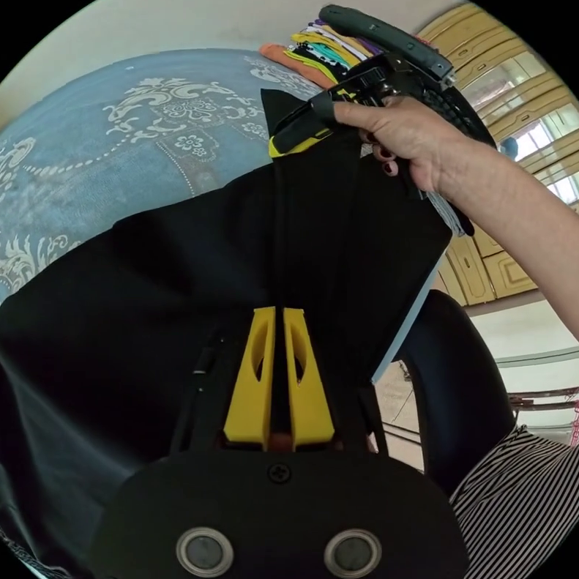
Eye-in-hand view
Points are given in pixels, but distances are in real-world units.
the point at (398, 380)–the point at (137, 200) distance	153 centimeters
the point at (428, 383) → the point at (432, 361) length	6 centimeters
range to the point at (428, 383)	38 centimeters
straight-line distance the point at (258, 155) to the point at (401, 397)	152 centimeters
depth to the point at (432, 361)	37 centimeters
